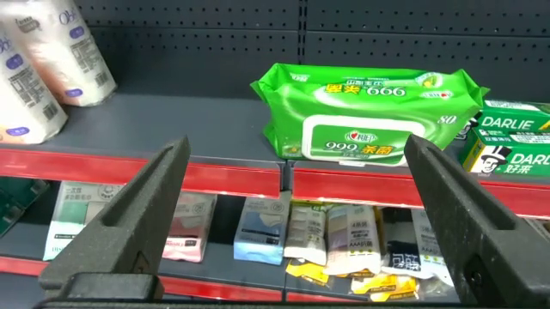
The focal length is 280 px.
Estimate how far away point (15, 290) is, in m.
0.91
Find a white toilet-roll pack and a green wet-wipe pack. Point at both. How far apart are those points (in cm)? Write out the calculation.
White toilet-roll pack: at (45, 22), depth ≈ 36.4 cm
Green wet-wipe pack: at (348, 111), depth ≈ 25.9 cm
Offset across the image ≈ 38.4 cm
Depth offset = 36.4 − 25.9 = 10.5 cm
Total distance = √(offset across the image² + depth offset²) = √(38.4² + 10.5²) = 39.8 cm
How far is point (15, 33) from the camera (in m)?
0.36
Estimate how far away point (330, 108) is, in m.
0.26
